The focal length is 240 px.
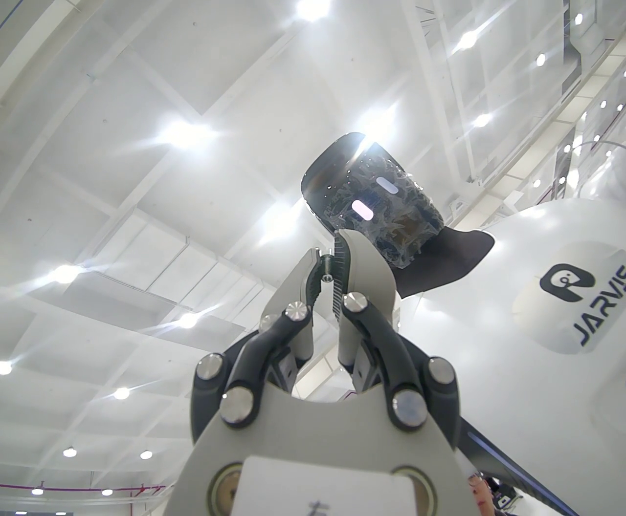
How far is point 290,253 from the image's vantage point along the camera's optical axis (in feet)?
13.548

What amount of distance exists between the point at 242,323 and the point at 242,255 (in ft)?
5.108

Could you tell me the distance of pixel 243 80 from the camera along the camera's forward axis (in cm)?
280.3

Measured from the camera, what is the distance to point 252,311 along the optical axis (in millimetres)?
4533

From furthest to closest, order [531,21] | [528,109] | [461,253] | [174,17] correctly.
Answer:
[528,109], [531,21], [174,17], [461,253]

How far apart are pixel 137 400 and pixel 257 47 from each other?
6.775 m

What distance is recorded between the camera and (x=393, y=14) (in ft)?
9.026

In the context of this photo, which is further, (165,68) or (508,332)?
(165,68)

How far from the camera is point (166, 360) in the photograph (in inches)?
175.07

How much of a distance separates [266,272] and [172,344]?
2425mm

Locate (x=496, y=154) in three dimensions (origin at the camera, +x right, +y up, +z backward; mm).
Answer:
(3178, 1726, -4282)

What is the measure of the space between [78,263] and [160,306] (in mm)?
1449

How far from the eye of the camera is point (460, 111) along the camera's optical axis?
365.8 cm

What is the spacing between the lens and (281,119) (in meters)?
3.139

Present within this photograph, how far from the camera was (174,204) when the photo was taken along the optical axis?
3405 mm

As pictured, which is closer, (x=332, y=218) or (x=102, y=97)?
(x=332, y=218)

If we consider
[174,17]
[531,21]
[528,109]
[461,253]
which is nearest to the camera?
[461,253]

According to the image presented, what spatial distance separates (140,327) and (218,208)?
2696 millimetres

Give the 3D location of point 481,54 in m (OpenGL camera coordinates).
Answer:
(2.275, 2.816, -3.258)

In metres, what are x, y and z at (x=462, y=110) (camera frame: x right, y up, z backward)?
(2.181, 2.175, -3.655)

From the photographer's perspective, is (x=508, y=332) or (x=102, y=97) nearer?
(x=508, y=332)

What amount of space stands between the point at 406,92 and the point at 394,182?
3.942 metres

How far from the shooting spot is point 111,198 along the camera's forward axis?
3.330 m
